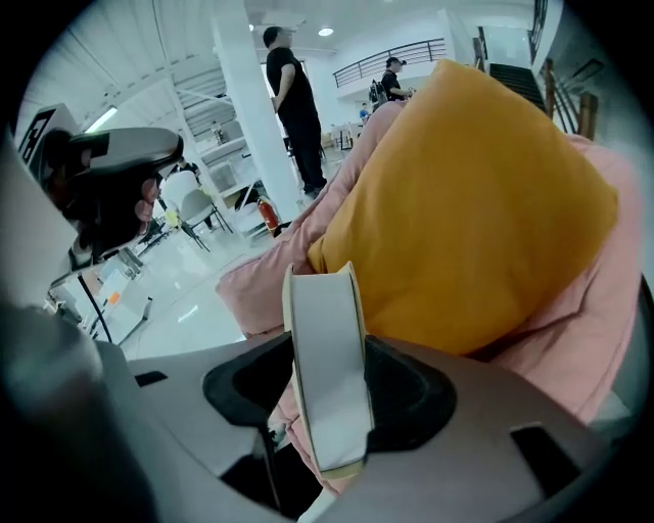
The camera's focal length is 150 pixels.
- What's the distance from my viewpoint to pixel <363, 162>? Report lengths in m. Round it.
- Approximately 0.33 m.
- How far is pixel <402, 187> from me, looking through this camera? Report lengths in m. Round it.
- Approximately 0.17 m.
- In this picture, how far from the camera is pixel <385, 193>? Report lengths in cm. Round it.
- Approximately 19 cm.
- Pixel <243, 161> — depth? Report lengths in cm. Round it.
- Approximately 140 cm.
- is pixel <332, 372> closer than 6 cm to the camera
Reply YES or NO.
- NO.
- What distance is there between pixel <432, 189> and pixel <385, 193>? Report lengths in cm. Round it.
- Approximately 6 cm.
